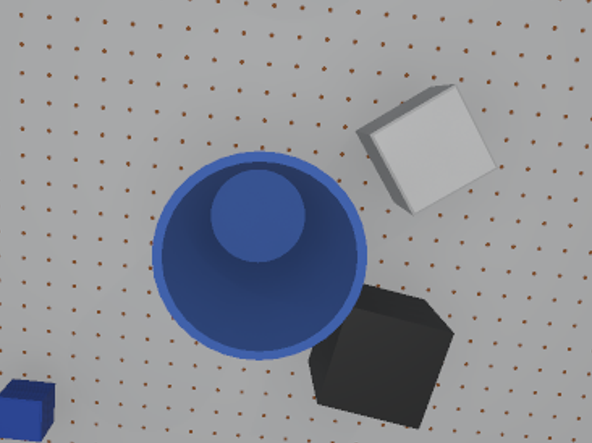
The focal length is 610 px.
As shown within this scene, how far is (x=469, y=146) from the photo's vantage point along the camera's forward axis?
228 millimetres

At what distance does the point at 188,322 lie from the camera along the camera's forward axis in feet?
0.61

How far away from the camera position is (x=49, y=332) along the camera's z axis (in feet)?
0.87

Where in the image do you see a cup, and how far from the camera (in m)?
(259, 256), 0.262 m

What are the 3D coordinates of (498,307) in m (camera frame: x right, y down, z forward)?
(0.089, 0.039, 0.278)

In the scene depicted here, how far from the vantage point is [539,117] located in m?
0.26

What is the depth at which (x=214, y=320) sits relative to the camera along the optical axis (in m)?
0.20

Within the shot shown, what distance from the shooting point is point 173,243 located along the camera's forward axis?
7.73 inches

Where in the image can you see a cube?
(382,358)

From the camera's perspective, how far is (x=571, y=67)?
0.854ft

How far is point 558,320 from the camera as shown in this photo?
0.28 m

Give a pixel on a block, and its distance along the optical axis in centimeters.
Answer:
(427, 147), 22.7 centimeters
